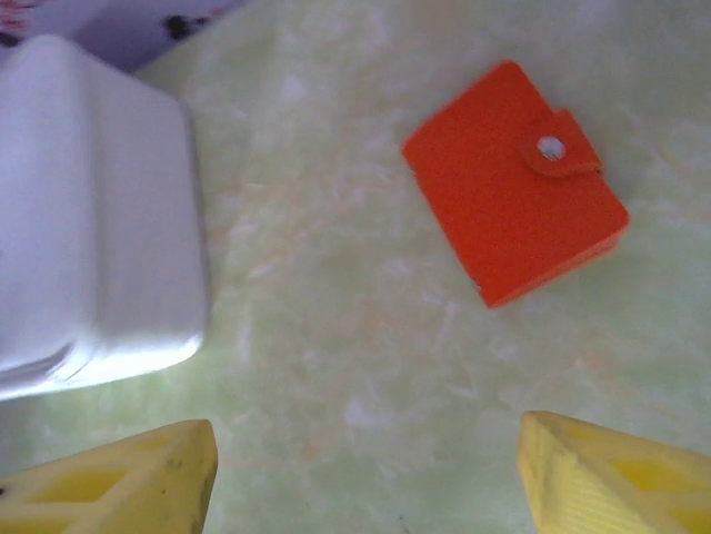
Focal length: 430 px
the on-screen vertical direction for getting the white case at <104, 288> to the red VIP card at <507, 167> is up
The direction the white case at <104, 288> must move sideways to be horizontally centred in the image is right.
For the white case at <104, 288> to get to the red VIP card, it must be dragged across the image to the right.
